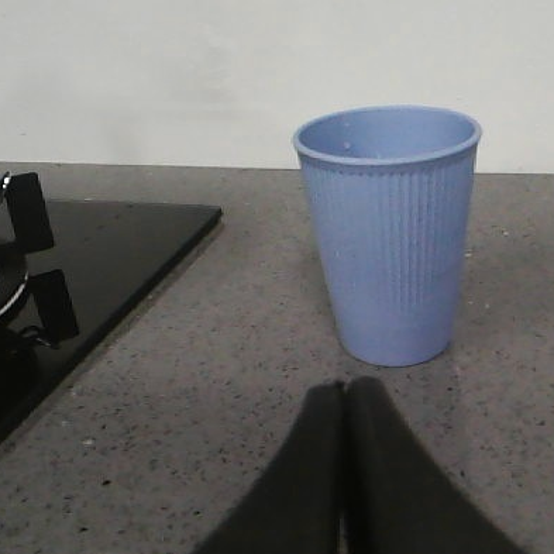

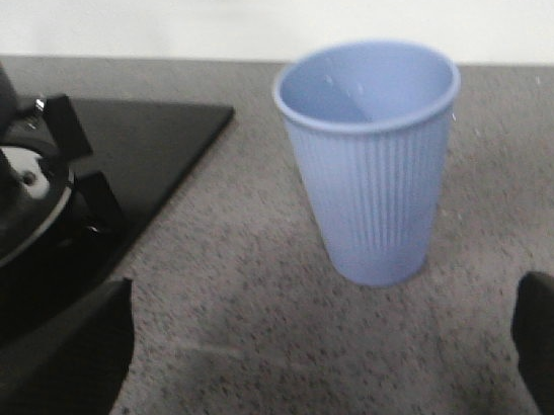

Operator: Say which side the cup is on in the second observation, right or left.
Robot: right
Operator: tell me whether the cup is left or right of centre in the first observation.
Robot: right
